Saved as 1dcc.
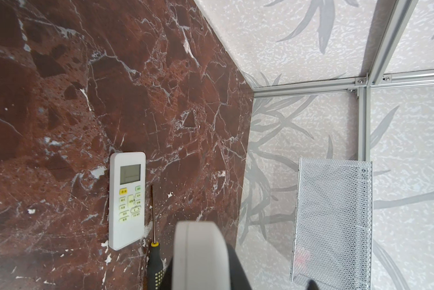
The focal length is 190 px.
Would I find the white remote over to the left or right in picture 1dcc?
left

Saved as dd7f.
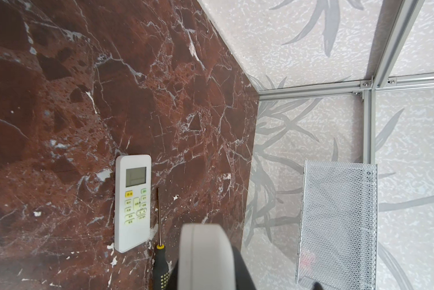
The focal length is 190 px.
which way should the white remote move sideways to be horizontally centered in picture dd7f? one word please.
right

